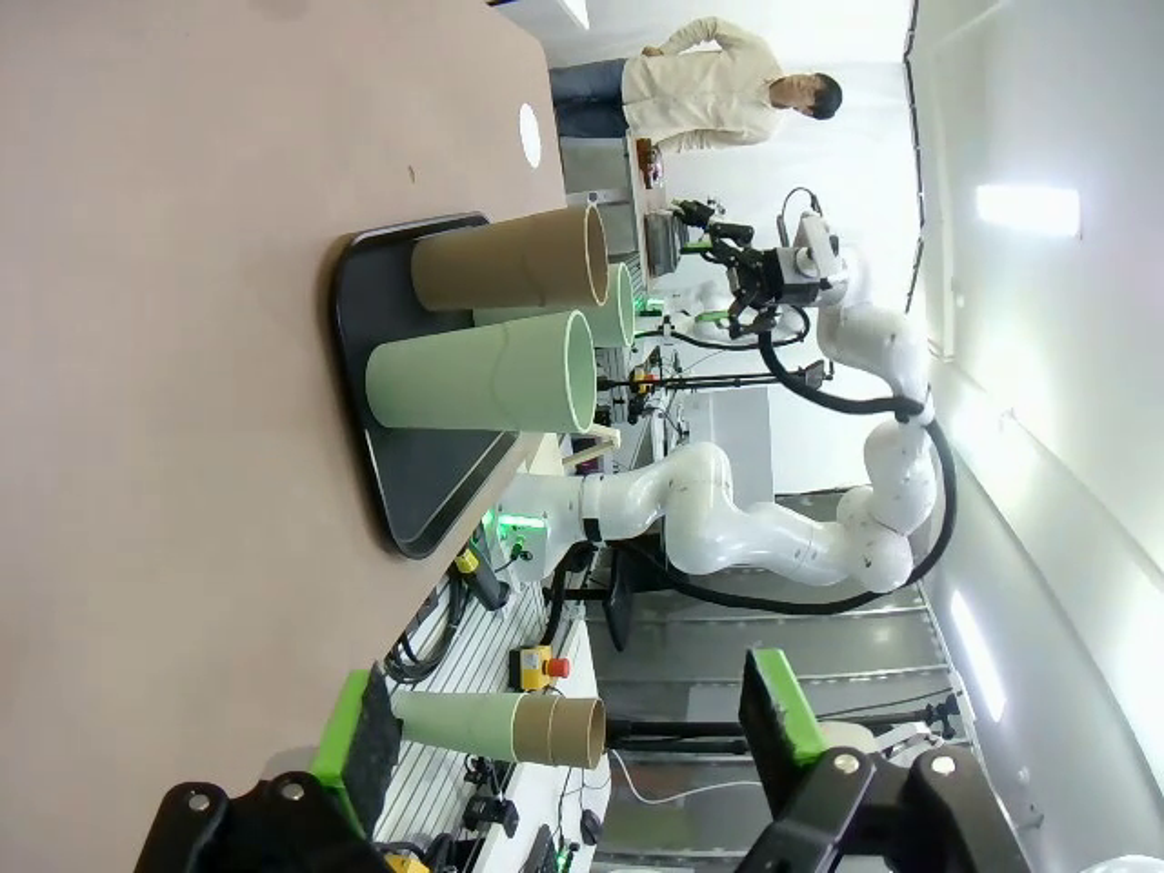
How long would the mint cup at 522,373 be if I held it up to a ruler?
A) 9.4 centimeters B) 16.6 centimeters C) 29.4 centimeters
B
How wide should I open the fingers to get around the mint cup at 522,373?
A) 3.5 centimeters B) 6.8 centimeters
B
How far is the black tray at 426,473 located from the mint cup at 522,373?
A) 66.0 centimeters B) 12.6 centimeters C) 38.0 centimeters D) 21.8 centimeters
D
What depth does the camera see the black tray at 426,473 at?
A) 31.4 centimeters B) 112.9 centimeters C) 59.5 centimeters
C
